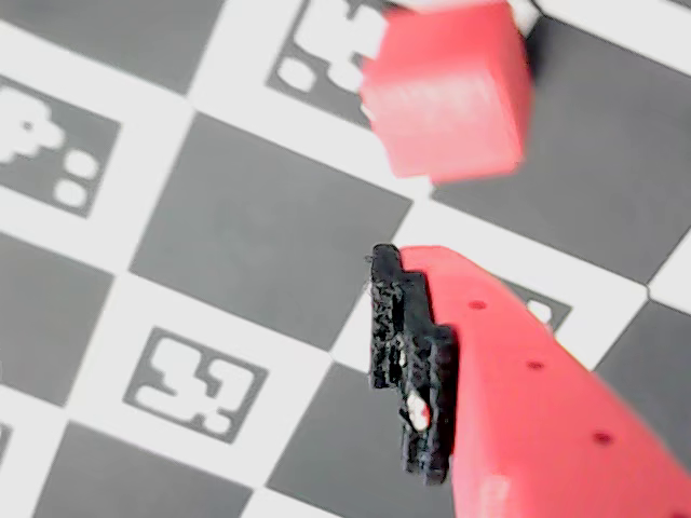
<question>Given the surface at (x=324, y=19) and the checkered counter at pixel (x=249, y=248), return the one farther from the camera.</question>
<answer>checkered counter at pixel (x=249, y=248)</answer>
<question>depth from camera for the surface at (x=64, y=345)
Give it in centimeters.</question>
<answer>23.6</answer>
<question>Say which is nearer to the lens: the surface at (x=255, y=352) or the surface at (x=276, y=146).</question>
<answer>surface at (x=276, y=146)</answer>
<question>Which is closer: the surface at (x=160, y=481), the surface at (x=247, y=230)?</question>
<answer>surface at (x=247, y=230)</answer>
<question>Let me check the distance from the checkered counter at pixel (x=249, y=248) to the surface at (x=160, y=481). Give it in centimeters.</question>
<answer>11.4</answer>
<question>Distance of the surface at (x=255, y=352) relative to the surface at (x=324, y=19)? Give it in centimeters.</question>
<answer>10.6</answer>
